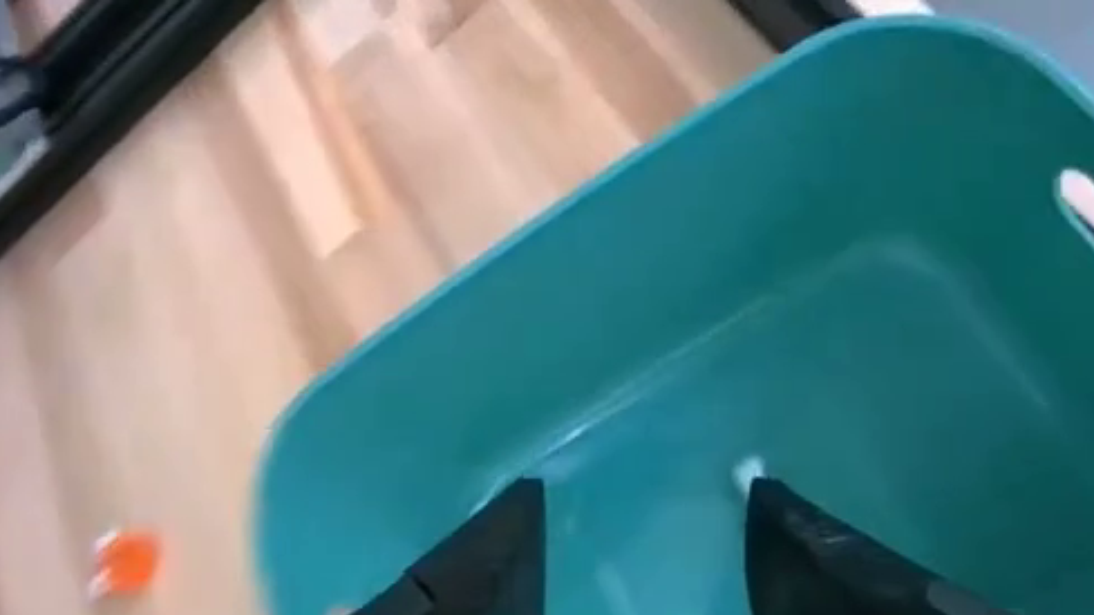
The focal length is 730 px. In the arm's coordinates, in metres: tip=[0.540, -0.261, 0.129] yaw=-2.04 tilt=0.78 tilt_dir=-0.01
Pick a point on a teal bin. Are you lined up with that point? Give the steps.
Teal bin: at (822, 294)
Where the gripper would land if it went straight down: (782, 574)
Gap right in the picture ≈ 0.019 m
Gap up in the picture ≈ 0.082 m
Picture right, in the arm's axes = (cos(yaw), sin(yaw)) = (cos(-2.04), sin(-2.04)) = (-0.452, -0.892)
Picture up, in the arm's axes = (-sin(yaw), cos(yaw)) = (0.892, -0.452)
Move = gap right * picture right + gap up * picture up = 0.019 * (-0.452, -0.892) + 0.082 * (0.892, -0.452) = (0.065, -0.054) m
Target = tip + move = (0.540, -0.261) + (0.065, -0.054) = (0.605, -0.315) m
Distance to move = sqrt(0.065^2 + (-0.054)^2) = 0.085 m
Lined up (within 0.02 m)? 0.085 >= 0.02, so no
